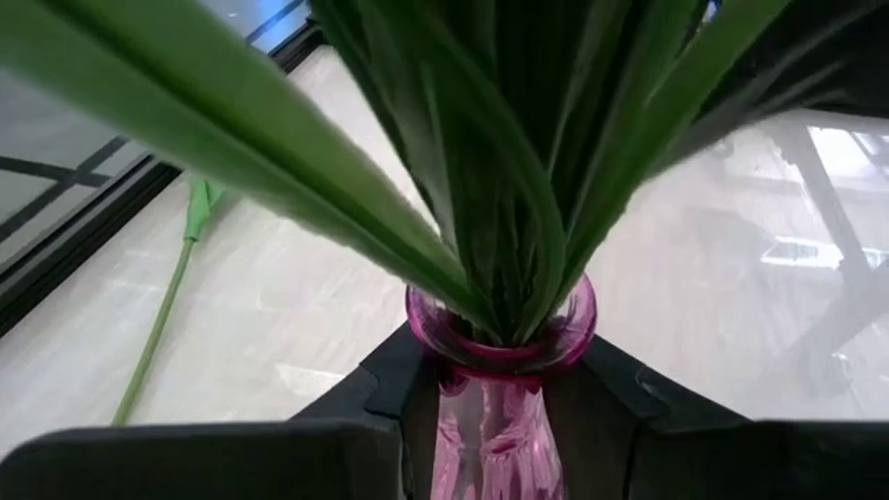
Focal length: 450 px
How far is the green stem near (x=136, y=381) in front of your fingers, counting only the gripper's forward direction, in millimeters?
Around 71 mm
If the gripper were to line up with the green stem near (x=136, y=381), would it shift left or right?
Left
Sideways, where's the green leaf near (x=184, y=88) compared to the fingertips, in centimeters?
Left by 3.7 cm
